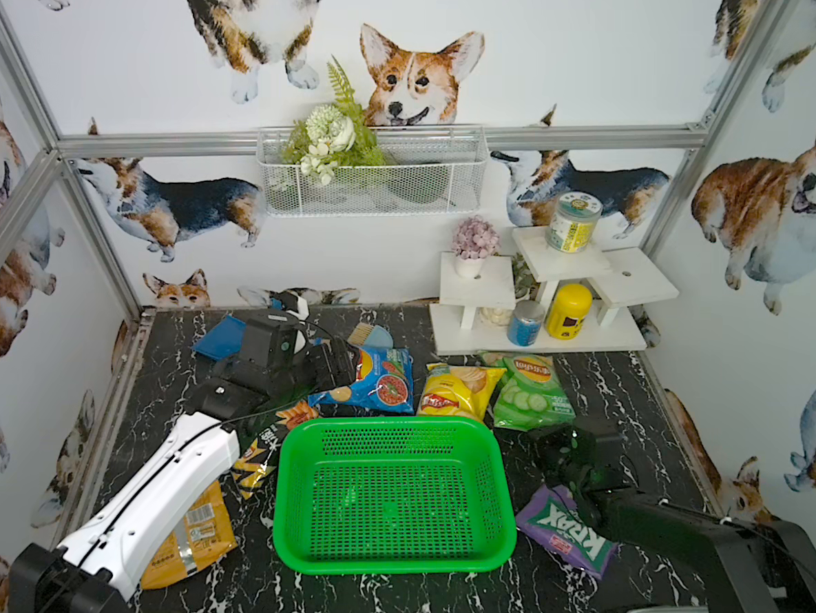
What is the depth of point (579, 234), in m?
0.98
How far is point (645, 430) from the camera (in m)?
1.02
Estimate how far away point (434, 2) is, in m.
0.80
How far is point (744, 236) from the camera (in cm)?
89.8
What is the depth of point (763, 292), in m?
0.86
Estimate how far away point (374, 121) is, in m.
0.94
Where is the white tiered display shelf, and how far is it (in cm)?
(534, 298), 114.5 cm
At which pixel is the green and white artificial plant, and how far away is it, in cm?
(335, 135), 79.3 cm
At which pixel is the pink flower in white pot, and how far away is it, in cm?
(474, 238), 99.8 cm
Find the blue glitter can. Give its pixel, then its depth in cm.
(525, 323), 109.7 cm
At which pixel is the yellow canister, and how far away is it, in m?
(569, 309), 1.085 m
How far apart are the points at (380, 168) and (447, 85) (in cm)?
20.4
